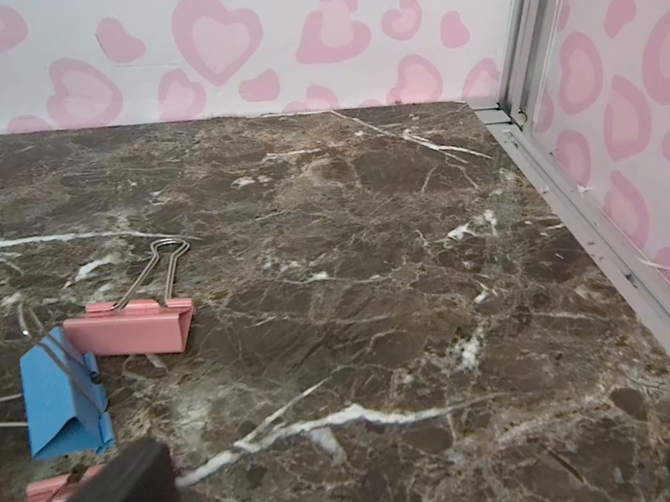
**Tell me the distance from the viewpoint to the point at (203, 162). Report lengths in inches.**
15.9 in from the camera.

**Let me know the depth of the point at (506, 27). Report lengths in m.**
I'd say 0.480 m.

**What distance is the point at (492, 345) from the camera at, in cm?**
Estimated at 26.6 cm.

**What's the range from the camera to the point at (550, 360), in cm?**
25.8 cm from the camera.

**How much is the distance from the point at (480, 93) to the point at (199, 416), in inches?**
Roughly 16.3 in.

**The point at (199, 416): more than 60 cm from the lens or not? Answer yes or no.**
no

